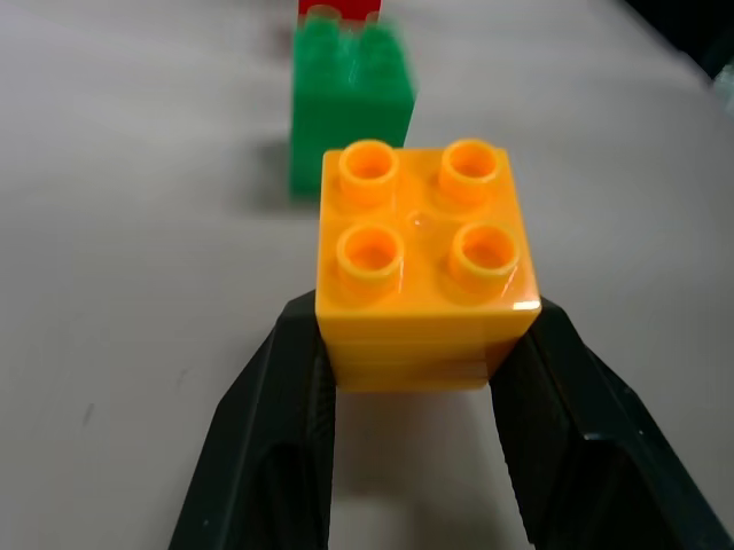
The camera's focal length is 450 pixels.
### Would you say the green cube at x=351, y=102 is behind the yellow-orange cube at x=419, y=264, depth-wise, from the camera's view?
Yes.

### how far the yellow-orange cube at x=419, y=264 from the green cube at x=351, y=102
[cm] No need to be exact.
Just about 7 centimetres.

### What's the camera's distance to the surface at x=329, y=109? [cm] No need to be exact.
Estimated at 12 centimetres.

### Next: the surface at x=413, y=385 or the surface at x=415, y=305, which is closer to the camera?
The surface at x=415, y=305 is closest.

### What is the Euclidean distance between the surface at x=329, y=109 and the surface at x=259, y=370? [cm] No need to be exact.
Roughly 8 centimetres.

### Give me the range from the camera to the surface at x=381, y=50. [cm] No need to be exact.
Depth: 13 centimetres.

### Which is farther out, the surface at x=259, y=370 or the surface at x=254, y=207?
Farther: the surface at x=254, y=207

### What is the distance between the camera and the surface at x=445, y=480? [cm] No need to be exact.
Estimated at 9 centimetres.

